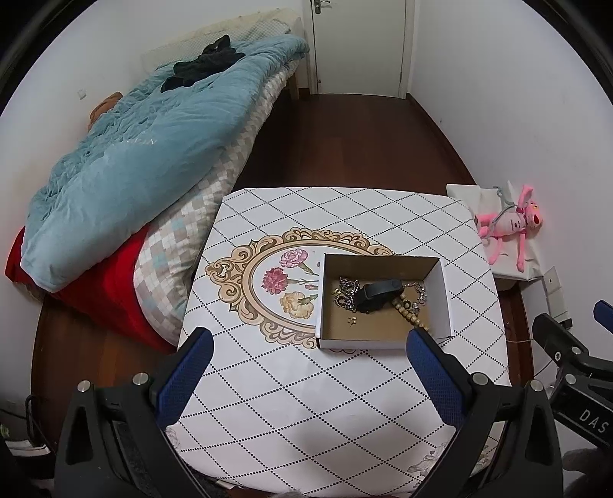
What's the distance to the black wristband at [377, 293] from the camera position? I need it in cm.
31.1 centimeters
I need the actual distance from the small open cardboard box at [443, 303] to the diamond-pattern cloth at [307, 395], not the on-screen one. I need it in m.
0.231 meters
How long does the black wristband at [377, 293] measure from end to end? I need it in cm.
7.6 centimeters
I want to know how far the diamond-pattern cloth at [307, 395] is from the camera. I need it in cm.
29.3 centimeters
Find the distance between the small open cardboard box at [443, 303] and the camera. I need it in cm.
28.8 centimeters
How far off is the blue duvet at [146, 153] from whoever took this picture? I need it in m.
0.374 meters
